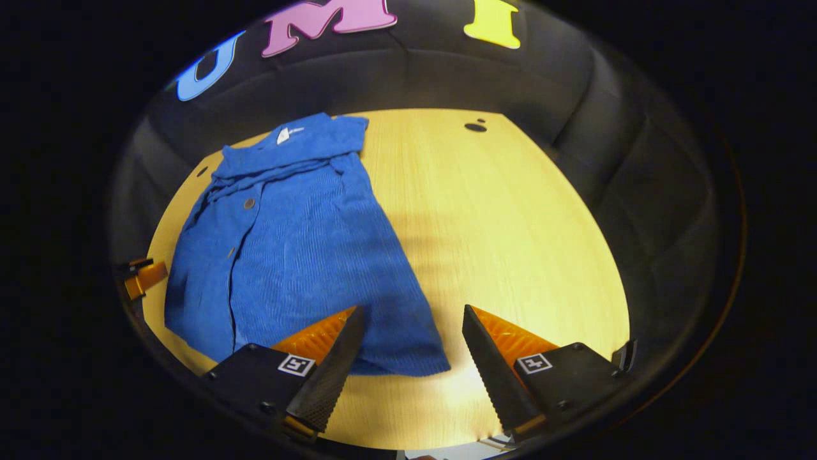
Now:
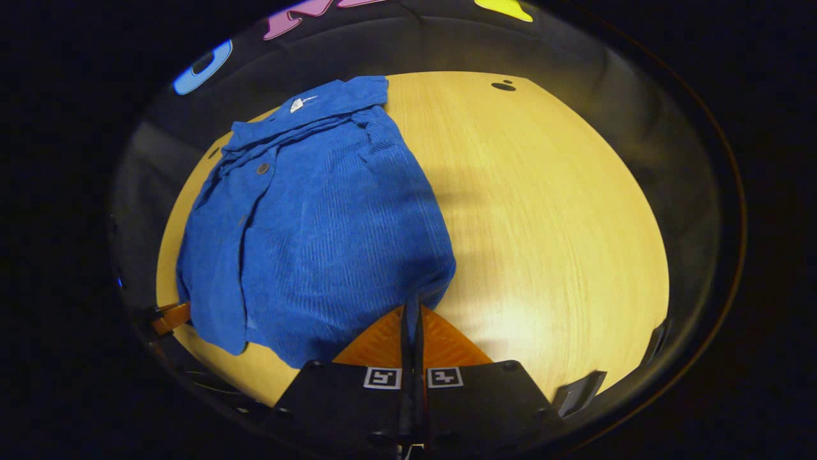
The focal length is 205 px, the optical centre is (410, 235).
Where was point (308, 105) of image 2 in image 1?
[293, 139]
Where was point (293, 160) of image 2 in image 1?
[277, 199]
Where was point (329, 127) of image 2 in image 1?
[309, 169]
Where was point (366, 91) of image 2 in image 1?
[345, 134]
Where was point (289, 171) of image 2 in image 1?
[273, 210]
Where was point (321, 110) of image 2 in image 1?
[304, 151]
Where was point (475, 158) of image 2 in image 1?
[436, 207]
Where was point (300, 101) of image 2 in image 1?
[287, 131]
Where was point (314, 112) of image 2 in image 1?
[298, 151]
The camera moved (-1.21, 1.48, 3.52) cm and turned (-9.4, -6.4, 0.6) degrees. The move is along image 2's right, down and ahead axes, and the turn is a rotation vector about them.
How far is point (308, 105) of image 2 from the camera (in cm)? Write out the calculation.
Match in image 1: (293, 139)
Lens distortion: too large to triangulate
Estimated depth ~ 34.0 cm
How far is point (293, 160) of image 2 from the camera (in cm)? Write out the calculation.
Match in image 1: (277, 199)
Lens distortion: too large to triangulate
Estimated depth ~ 23.5 cm
